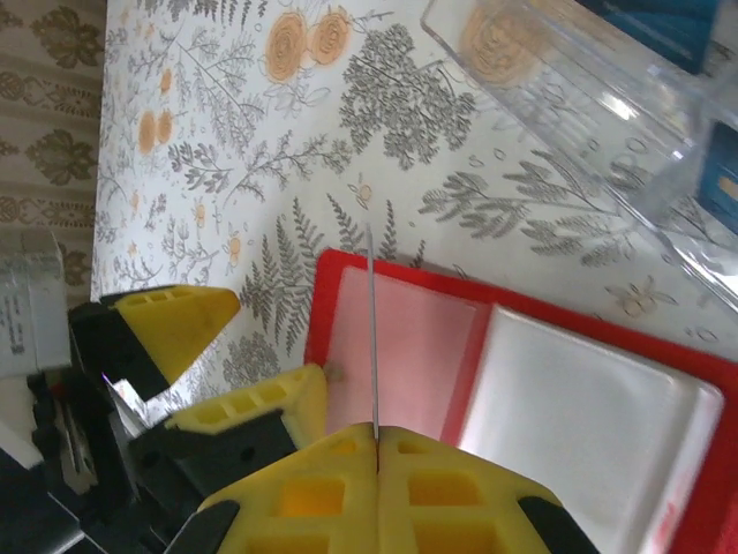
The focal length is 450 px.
<question>how far away is pixel (159, 275) from the camera in this shot
No need to be exact.</question>
<answer>16 inches</answer>
<question>Estimate the distance that separates pixel (555, 200) and pixel (158, 283). No need to be exact.</question>
<answer>14 inches</answer>
<question>I need to know: is pixel (584, 483) over 7.8 inches from the camera? (Y/N)</question>
<answer>N</answer>
<question>please estimate depth for pixel (469, 366)
No need to be exact.</question>
<answer>7 inches</answer>
